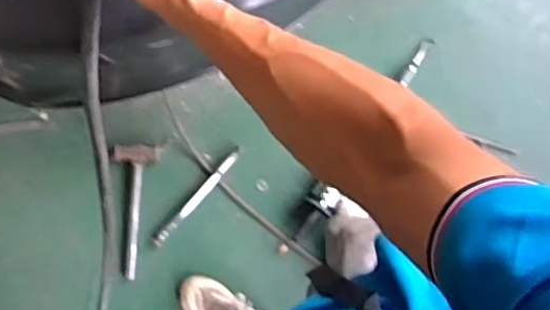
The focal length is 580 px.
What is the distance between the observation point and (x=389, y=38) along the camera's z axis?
4.954ft

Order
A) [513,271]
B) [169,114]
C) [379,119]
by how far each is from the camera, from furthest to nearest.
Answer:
[169,114] → [379,119] → [513,271]

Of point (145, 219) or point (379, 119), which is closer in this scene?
point (379, 119)

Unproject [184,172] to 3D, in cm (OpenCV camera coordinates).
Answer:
(-22.8, 4.2, 144.5)

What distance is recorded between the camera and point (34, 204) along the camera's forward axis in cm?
143.8

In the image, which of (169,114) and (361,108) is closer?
(361,108)

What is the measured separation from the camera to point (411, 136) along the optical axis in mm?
371

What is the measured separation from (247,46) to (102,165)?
1.709 ft

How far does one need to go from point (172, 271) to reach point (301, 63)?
3.645 ft

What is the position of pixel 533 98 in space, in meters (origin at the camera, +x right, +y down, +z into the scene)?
(0.673, -0.151, 1.551)

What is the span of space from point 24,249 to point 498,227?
1370 mm

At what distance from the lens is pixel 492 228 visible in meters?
0.297

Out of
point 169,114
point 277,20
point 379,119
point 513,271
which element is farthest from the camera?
point 169,114

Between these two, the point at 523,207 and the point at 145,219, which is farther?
the point at 145,219

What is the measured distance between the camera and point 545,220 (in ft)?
0.944

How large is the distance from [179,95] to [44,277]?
564 millimetres

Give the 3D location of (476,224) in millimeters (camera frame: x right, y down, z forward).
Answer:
(101, 34, 302)

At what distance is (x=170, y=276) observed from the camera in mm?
1435

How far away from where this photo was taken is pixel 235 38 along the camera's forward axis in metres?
0.456

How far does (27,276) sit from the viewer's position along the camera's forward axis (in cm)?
143.2

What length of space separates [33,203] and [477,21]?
1235mm

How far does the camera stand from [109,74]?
4.311 feet

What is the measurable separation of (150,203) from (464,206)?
117.9 centimetres
